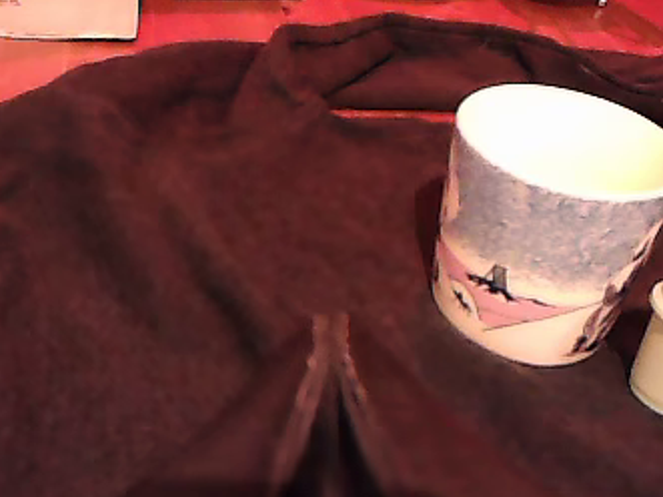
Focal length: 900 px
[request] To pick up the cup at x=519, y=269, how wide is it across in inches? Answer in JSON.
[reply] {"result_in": 2.6}
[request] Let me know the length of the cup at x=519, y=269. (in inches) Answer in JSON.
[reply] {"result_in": 3.9}
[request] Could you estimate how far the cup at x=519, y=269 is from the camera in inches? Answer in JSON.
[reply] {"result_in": 11.4}
